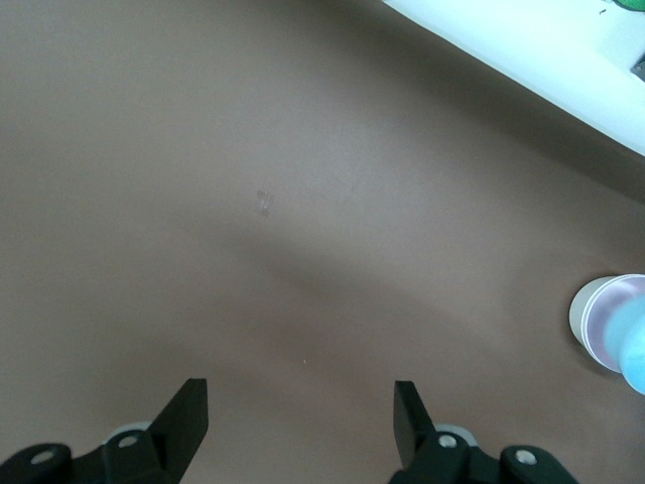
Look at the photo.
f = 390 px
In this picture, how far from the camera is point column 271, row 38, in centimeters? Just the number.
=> 47.5
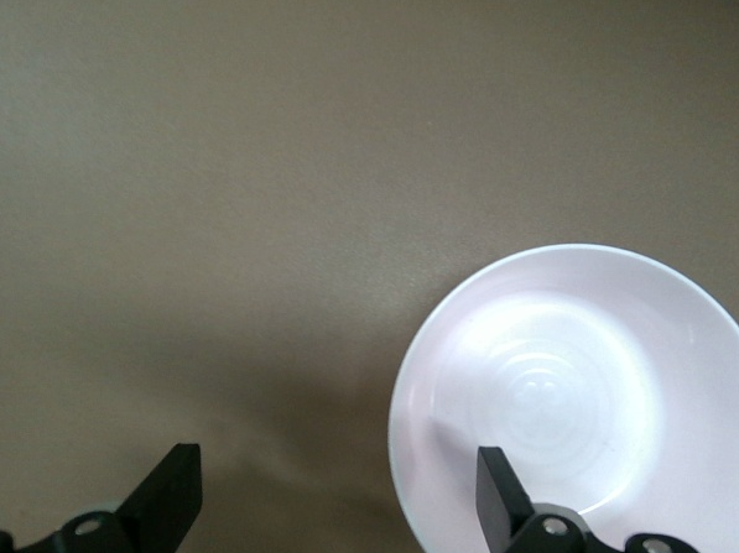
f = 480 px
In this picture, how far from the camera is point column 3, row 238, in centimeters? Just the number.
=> 21.2
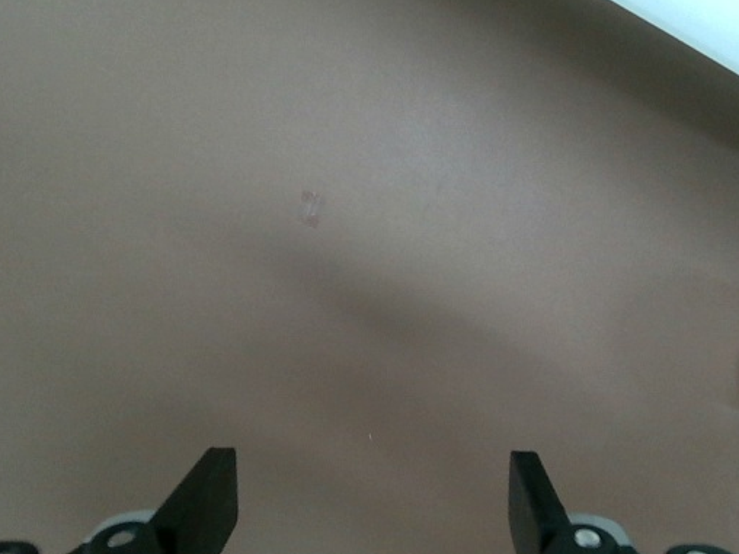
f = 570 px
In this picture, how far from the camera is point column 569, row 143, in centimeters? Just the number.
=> 47.3
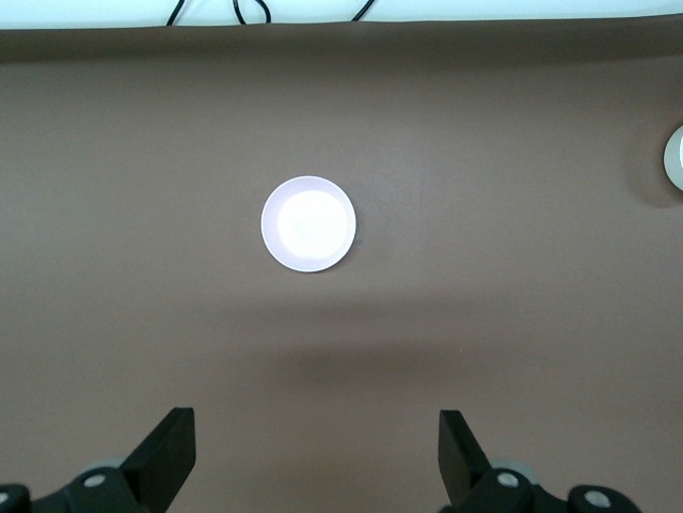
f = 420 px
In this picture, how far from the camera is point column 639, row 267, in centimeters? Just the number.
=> 54.7
